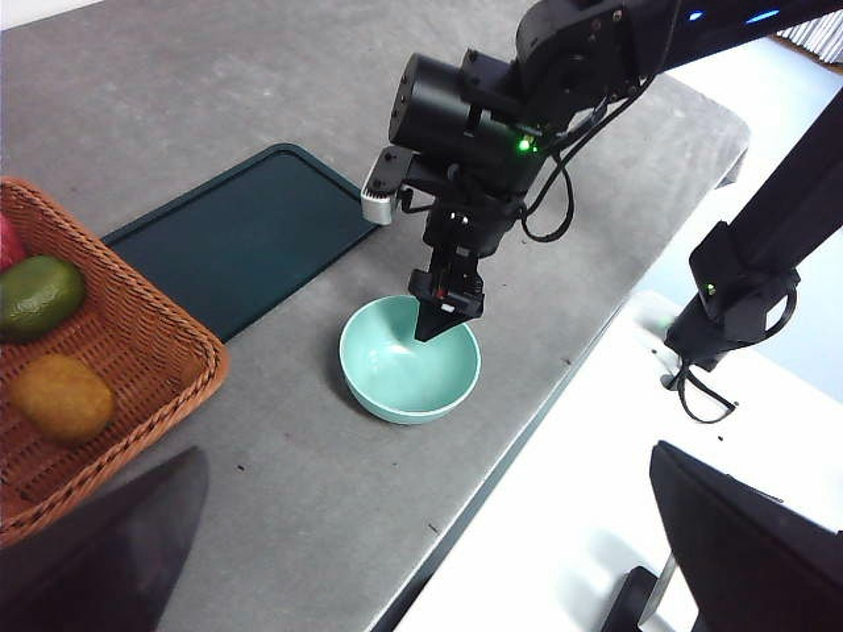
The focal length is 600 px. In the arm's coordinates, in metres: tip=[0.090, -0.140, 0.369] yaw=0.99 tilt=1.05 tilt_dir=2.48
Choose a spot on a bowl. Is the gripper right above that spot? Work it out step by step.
Bowl: pixel (397, 382)
Going straight down, the gripper lands: below the image
Error right in the image ~ 0.016 m
Error up in the image ~ 0.243 m
Image right, in the arm's axes = (cos(yaw), sin(yaw)) = (cos(0.99), sin(0.99)) = (0.549, 0.836)
Image up, in the arm's axes = (-sin(yaw), cos(yaw)) = (-0.836, 0.549)
Move = error right * image right + error up * image up = 0.016 * (0.549, 0.836) + 0.243 * (-0.836, 0.549) = (-0.194, 0.147) m
Target = tip + move = (0.090, -0.140) + (-0.194, 0.147) = (-0.104, 0.007) m
Length of the move = sqrt((-0.194)**2 + 0.147**2) = 0.243 m
Lined up (within 0.02 m)? 0.243 >= 0.02, so no
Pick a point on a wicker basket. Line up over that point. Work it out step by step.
Wicker basket: pixel (146, 342)
Going straight down, the gripper lands: below the image
Error right in the image ~ -0.192 m
Error up in the image ~ 0.240 m
Image right, in the arm's axes = (cos(yaw), sin(yaw)) = (cos(0.99), sin(0.99)) = (0.549, 0.836)
Image up, in the arm's axes = (-sin(yaw), cos(yaw)) = (-0.836, 0.549)
Move = error right * image right + error up * image up = -0.192 * (0.549, 0.836) + 0.240 * (-0.836, 0.549) = (-0.306, -0.029) m
Target = tip + move = (0.090, -0.140) + (-0.306, -0.029) = (-0.216, -0.169) m
Length of the move = sqrt((-0.306)**2 + (-0.029)**2) = 0.307 m
Lined up before moving (within 0.02 m)? 0.307 >= 0.02, so no
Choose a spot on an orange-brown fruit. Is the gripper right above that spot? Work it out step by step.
Orange-brown fruit: pixel (59, 396)
Going straight down, the gripper lands: below the image
Error right in the image ~ -0.225 m
Error up in the image ~ 0.169 m
Image right, in the arm's axes = (cos(yaw), sin(yaw)) = (cos(0.99), sin(0.99)) = (0.549, 0.836)
Image up, in the arm's axes = (-sin(yaw), cos(yaw)) = (-0.836, 0.549)
Move = error right * image right + error up * image up = -0.225 * (0.549, 0.836) + 0.169 * (-0.836, 0.549) = (-0.265, -0.095) m
Target = tip + move = (0.090, -0.140) + (-0.265, -0.095) = (-0.175, -0.235) m
Length of the move = sqrt((-0.265)**2 + (-0.095)**2) = 0.282 m
Lined up (within 0.02 m)? 0.282 >= 0.02, so no
